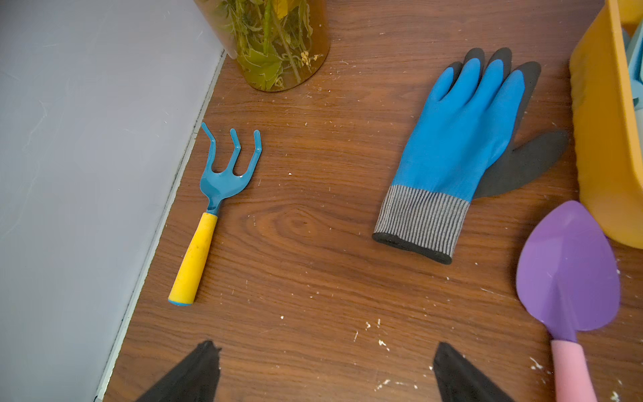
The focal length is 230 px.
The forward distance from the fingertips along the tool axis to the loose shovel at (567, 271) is 9.3 centimeters.
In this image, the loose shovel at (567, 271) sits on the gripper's right.
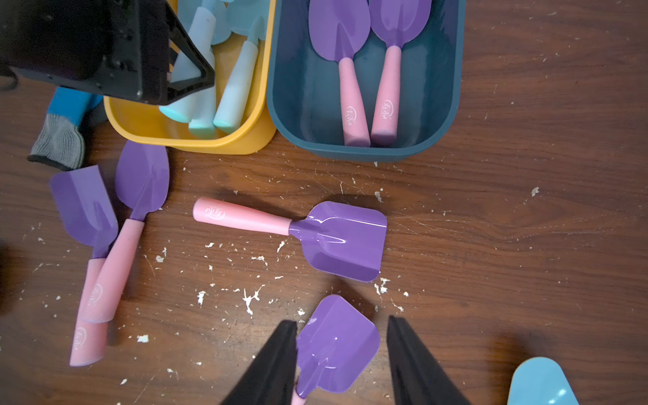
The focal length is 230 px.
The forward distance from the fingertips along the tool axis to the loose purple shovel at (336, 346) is 8.4 centimeters.
